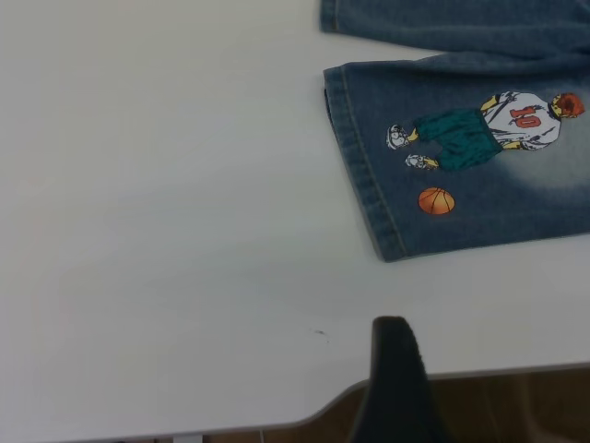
Is the basketball at [435, 200]'s pixel x-coordinate greater than half the image width?
Options: no | yes
Answer:
yes
Sweeping your eyes across from the right edge, would the basketball at [435, 200] be seen after or before the midpoint?
Options: before | after
Answer:
before
